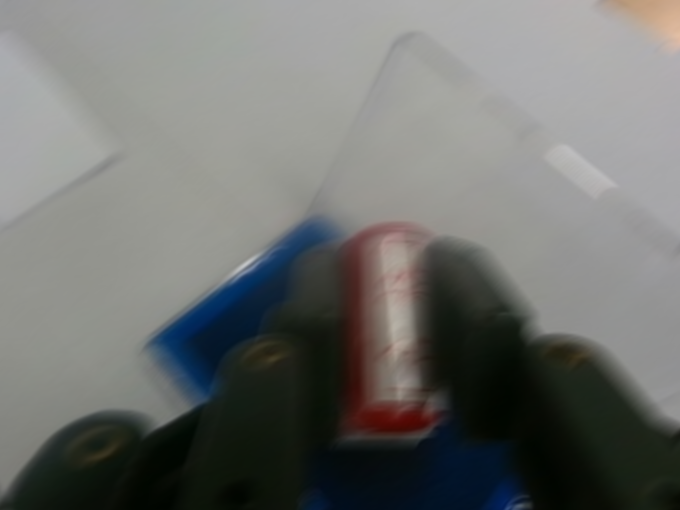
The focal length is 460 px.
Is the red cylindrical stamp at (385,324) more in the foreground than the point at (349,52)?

Yes.

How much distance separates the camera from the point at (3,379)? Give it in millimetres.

Approximately 173 millimeters.

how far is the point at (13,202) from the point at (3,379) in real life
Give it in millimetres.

Approximately 78 millimeters.

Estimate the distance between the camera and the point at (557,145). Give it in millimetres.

Approximately 259 millimeters.

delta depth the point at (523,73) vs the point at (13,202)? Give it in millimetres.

Approximately 78 millimeters.

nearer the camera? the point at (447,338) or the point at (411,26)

The point at (447,338).

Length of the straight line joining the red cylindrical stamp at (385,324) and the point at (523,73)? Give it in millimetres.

Approximately 253 millimeters.

